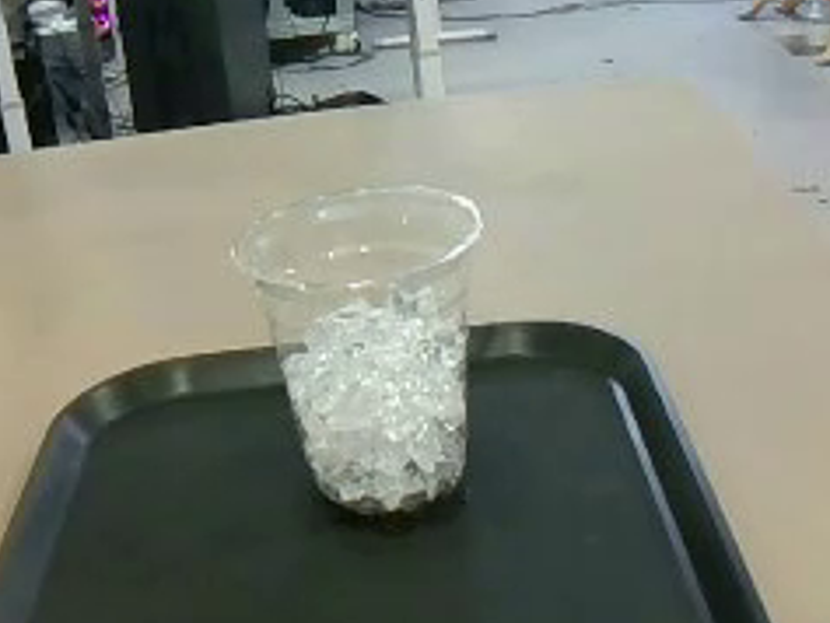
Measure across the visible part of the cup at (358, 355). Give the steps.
Physical size ~ 11.8 cm
Edges: (358, 190), (358, 512)
Apparent size = 512 - 190 = 322 px
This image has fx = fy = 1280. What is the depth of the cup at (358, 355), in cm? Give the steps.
Depth = focal length * physical size / apparent size = 1280 * 11.8 / 322 = 46.9 cm
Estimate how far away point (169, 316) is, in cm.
65.6
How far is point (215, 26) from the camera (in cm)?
294.7
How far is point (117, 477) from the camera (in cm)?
50.9
